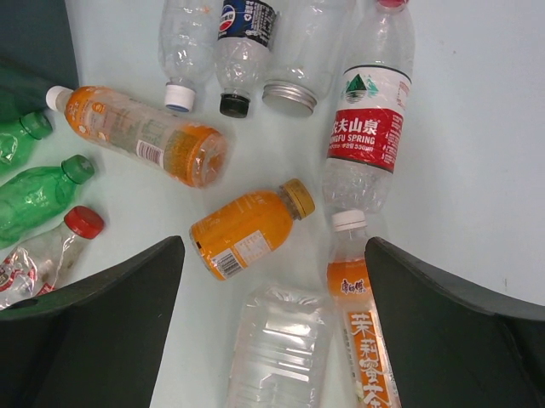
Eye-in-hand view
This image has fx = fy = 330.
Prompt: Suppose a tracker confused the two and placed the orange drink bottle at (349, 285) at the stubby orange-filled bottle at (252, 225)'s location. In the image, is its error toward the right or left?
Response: Left

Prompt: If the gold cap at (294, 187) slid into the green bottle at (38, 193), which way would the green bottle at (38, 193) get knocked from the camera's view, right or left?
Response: Left

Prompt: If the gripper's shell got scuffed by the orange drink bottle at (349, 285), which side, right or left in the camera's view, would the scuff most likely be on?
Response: Right

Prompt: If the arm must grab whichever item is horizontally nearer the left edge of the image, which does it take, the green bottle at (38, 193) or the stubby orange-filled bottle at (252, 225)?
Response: The green bottle

